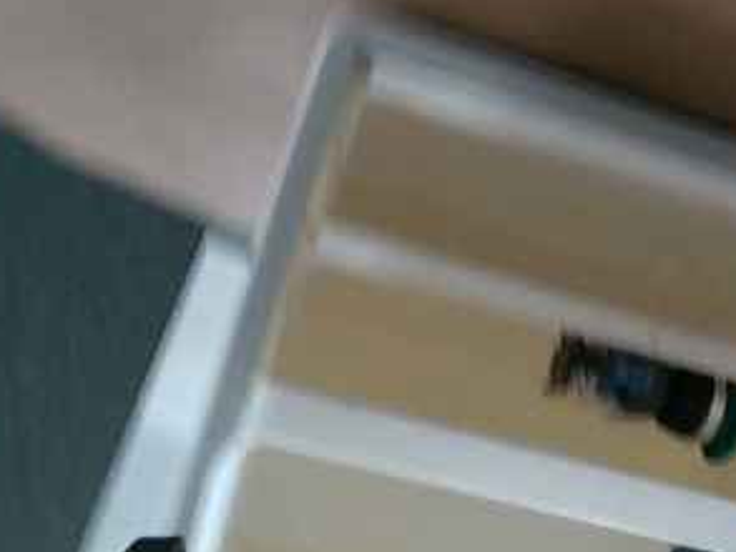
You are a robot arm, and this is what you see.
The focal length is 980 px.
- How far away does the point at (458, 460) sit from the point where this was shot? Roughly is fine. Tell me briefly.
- 295 millimetres or so.
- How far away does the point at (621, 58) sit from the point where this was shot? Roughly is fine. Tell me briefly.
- 341 millimetres or so.
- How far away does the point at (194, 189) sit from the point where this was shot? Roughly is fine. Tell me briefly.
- 742 millimetres or so.
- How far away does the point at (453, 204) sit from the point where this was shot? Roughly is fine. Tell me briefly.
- 393 millimetres or so.
